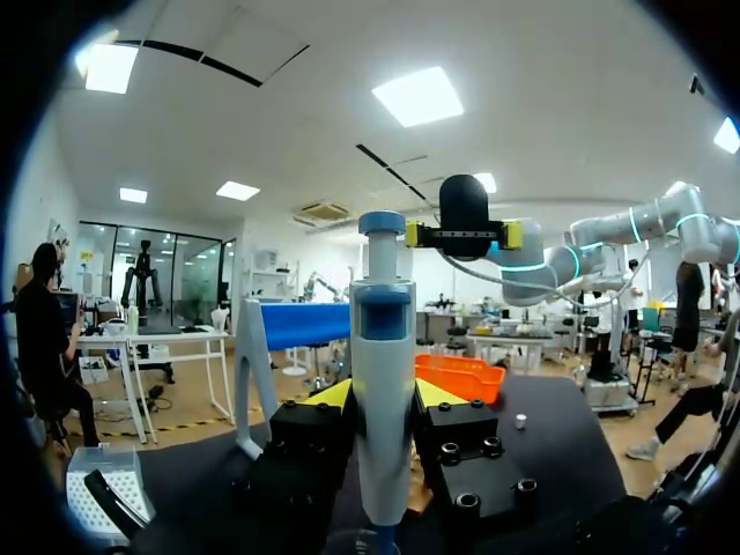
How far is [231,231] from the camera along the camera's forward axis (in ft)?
15.57

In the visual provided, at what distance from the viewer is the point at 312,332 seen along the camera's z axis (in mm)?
380

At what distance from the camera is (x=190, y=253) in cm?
433.6

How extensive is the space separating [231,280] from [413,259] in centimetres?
437.1

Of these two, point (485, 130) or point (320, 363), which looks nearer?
point (485, 130)

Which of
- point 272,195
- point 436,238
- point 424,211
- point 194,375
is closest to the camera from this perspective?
point 436,238

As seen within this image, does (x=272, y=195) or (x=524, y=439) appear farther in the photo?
(x=272, y=195)

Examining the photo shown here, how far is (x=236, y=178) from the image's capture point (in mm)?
2779

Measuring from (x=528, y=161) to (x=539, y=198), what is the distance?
121.6 centimetres

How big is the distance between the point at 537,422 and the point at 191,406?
8.070 feet

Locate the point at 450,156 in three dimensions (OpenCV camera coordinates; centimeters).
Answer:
(79.5, -153.9, 246.3)

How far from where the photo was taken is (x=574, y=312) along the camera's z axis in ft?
12.62

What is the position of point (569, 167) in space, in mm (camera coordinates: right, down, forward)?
(2317, -1515, 2077)

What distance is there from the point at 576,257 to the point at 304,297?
3.28 m

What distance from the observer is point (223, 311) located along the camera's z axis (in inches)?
59.21

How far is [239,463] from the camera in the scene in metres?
0.28

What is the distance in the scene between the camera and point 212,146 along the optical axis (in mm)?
1914
